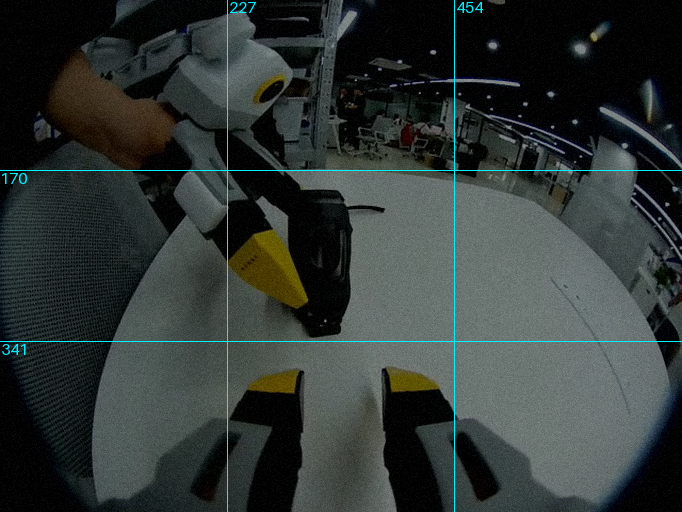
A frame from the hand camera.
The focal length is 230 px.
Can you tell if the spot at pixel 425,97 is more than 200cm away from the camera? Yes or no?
Yes.

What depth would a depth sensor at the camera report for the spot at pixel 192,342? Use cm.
14.0cm.

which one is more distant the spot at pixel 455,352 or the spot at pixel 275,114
The spot at pixel 275,114.

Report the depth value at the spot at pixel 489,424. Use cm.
10.7cm.

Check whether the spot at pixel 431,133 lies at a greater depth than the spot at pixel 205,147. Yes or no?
Yes.

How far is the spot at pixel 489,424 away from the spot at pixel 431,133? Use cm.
520.7cm.

